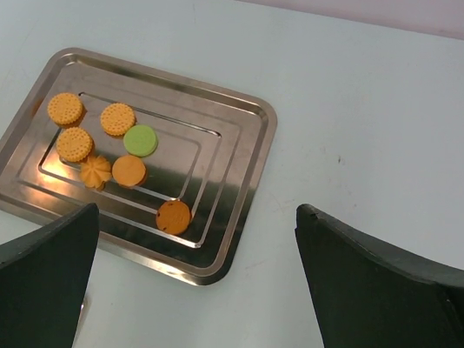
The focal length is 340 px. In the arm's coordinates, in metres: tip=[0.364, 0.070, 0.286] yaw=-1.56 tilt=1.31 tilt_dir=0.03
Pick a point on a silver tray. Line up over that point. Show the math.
Silver tray: pixel (215, 130)
Where the gripper would land: (208, 280)
Gap right in the image ≈ 0.010 m
Gap up in the image ≈ 0.195 m
Image right, in the arm's axes = (cos(yaw), sin(yaw)) = (cos(-1.56), sin(-1.56)) = (0.011, -1.000)
Image up, in the arm's axes = (-sin(yaw), cos(yaw)) = (1.000, 0.011)
Move = gap right × image right + gap up × image up = 0.010 × (0.011, -1.000) + 0.195 × (1.000, 0.011) = (0.195, -0.008) m
Target = tip + move = (0.364, 0.070) + (0.195, -0.008) = (0.559, 0.062) m
Distance to move = √(0.195² + (-0.008)²) = 0.195 m
Lined up before the move (within 0.02 m)? 0.195 ≥ 0.02, so no
